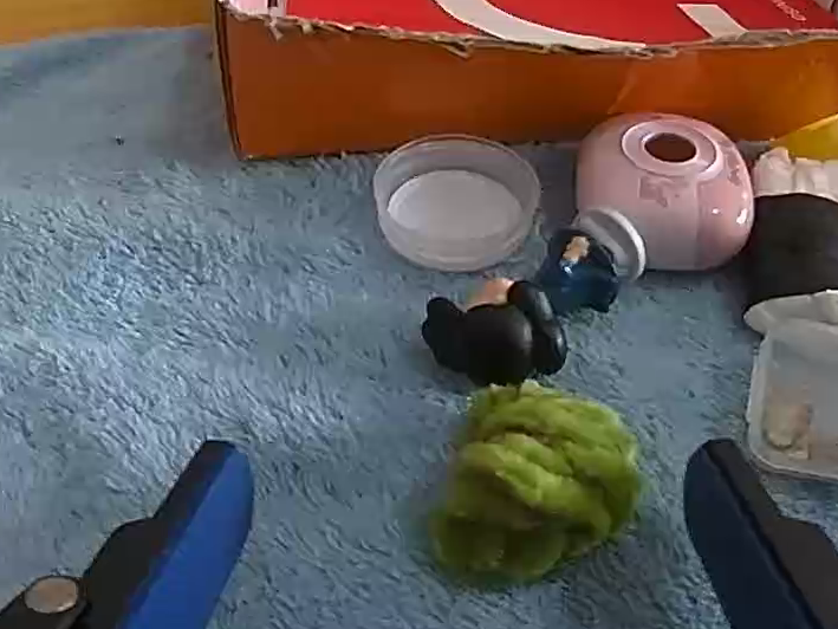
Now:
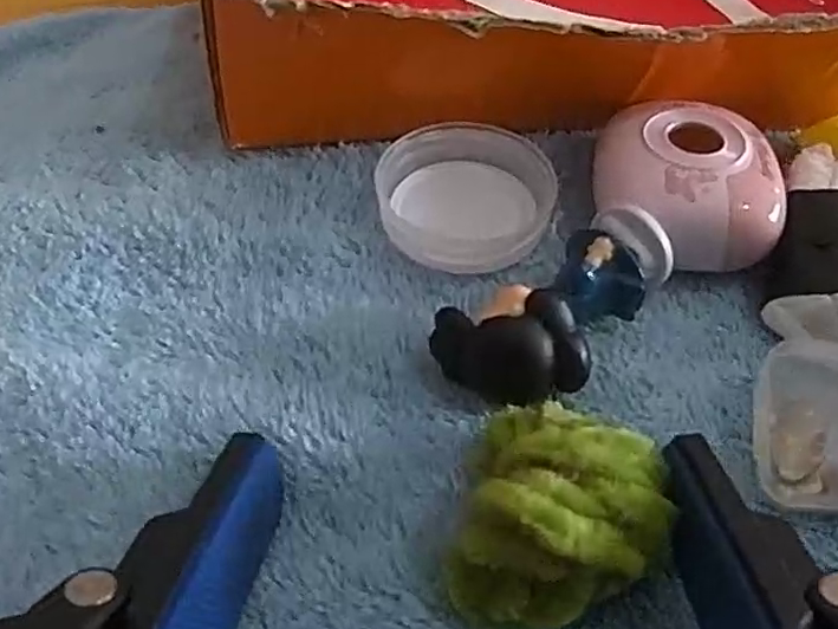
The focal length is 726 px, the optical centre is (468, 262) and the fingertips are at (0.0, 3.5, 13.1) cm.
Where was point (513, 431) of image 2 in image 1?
[493, 404]
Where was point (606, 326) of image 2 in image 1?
[584, 318]
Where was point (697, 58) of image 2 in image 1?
[670, 74]
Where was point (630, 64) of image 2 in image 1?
[607, 80]
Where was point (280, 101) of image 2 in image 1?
[287, 116]
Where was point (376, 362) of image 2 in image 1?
[373, 349]
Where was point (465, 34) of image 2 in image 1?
[454, 55]
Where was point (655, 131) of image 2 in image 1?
[632, 142]
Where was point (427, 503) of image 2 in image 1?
[416, 474]
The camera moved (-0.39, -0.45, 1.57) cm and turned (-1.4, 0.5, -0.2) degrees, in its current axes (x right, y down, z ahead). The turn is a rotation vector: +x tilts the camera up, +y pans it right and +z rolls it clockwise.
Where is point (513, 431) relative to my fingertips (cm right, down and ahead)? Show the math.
Same point in image 1: (493, 404)
Lens distortion: small
Corrected for the turn = (493, 404) rotated by (1.4, -0.5, 0.2) degrees = (486, 386)
Parallax in y = 386 - 431 = -45 px
Pixels from centre = 386 - 262 = 124 px
Depth = (focal length * move down - pixels from centre * move ahead) / parallax = (726 * (-0.45) - 124 * 1.57) / (-45) = (-326.7 - 194.68) / (-45) = -521.38 / (-45) = 11.6 cm
Right of the camera = (x - centre x) * depth / focal length = (513 - 468) * 11.6 / 726 = 0.7 cm
Down from the camera = (y - centre y) * depth / focal length = (431 - 262) * 11.6 / 726 = 2.7 cm
Offset = (right, down, depth) - fingertips = (0.7, 2.7, 11.6) - (0.0, 3.5, 13.1) = (0.7, -0.8, -1.5) cm
Is that point where the fingertips would close? maybe
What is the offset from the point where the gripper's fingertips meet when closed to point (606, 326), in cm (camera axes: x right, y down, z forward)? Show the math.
Same point in image 1: (584, 318)
Lens distortion: small
Corrected for the turn = (584, 318) rotated by (1.4, -0.5, 0.2) degrees = (577, 301)
Parallax in x = 577 - 606 = -29 px
Pixels from centre = 577 - 468 = 109 px
Depth = (focal length * move right - pixels from centre * move ahead) / parallax = (726 * (-0.39) - 109 * 1.57) / (-29) = (-283.14 - 171.13) / (-29) = -454.27 / (-29) = 15.7 cm
Right of the camera = (x - centre x) * depth / focal length = (606 - 468) * 15.7 / 726 = 3.0 cm
Down from the camera = (y - centre y) * depth / focal length = (326 - 262) * 15.7 / 726 = 1.4 cm
Offset = (right, down, depth) - fingertips = (3.0, 1.4, 15.7) - (0.0, 3.5, 13.1) = (3.0, -2.1, 2.6) cm
Is that point where the fingertips would close? no
